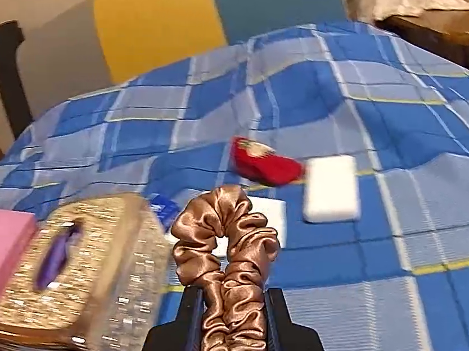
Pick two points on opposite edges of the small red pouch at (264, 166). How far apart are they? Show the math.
Physical size ≈ 4.7 cm
Endpoints: (258, 183), (272, 149)
Apparent size = √((272 − 258)² + (183 − 149)²) = 37 px
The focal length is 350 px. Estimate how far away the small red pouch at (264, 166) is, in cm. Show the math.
Distance = focal length × physical size / apparent size = 350 × 4.7 / 37 = 44.5 cm
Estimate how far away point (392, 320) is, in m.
0.251
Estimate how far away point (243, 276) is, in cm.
11.9
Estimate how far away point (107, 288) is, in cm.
24.1
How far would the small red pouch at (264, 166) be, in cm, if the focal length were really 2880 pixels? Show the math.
Distance = focal length × physical size / apparent size = 2880 × 4.7 / 37 = 365.8 cm
